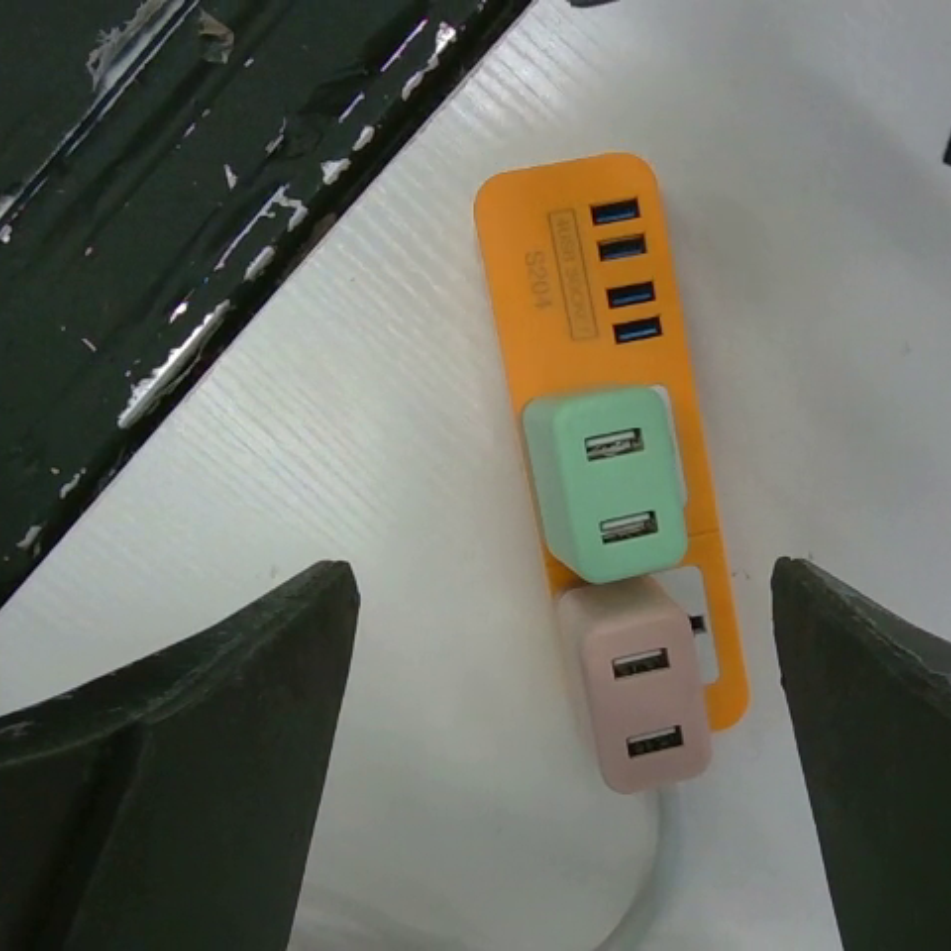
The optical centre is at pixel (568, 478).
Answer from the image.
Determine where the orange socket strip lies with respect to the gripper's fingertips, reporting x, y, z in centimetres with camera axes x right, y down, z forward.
(-0.4, -7.6, 7.1)
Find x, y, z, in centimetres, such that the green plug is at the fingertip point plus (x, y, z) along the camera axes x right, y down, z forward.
(0.8, -2.7, 3.0)
